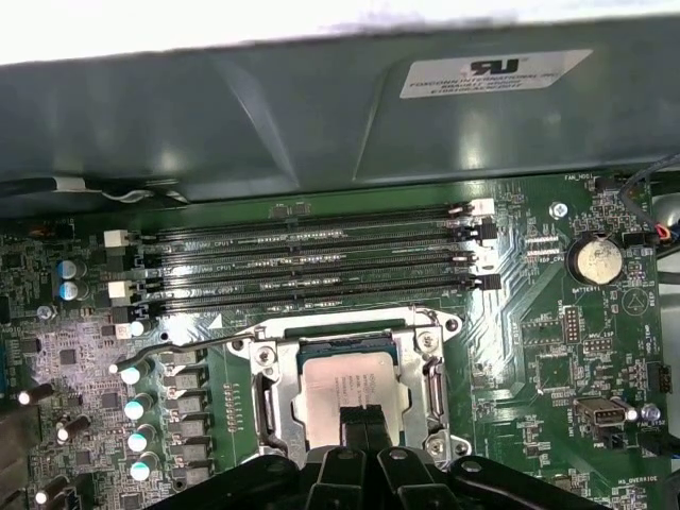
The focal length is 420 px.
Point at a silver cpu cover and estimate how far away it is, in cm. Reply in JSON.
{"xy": [310, 372], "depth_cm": 17.7}
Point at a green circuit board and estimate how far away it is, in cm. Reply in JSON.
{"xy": [548, 340], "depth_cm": 18.8}
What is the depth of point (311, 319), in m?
0.183
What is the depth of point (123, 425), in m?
0.183
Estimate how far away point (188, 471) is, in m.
0.178
